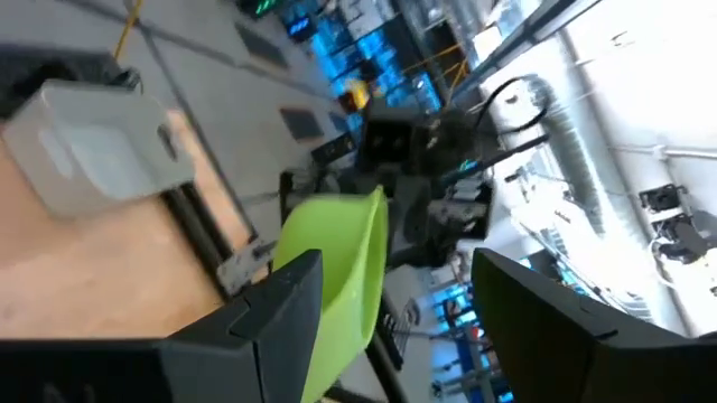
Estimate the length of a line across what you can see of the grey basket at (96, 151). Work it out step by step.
Real size ≈ 19.8 cm
Edge pixels: (18, 165), (163, 117)
Size in pixels = √((163 - 18)² + (165 - 117)²) = 153 px
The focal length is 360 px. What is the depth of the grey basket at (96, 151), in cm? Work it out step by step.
Distance from the camera = focal length · real size / size in pixels = 360 · 19.8 / 153 = 46.6 cm
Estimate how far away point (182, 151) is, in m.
0.568
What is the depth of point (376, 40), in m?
4.943
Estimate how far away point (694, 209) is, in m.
2.914
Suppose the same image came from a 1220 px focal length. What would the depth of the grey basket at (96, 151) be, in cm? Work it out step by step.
Distance from the camera = focal length · real size / size in pixels = 1220 · 19.8 / 153 = 157.9 cm
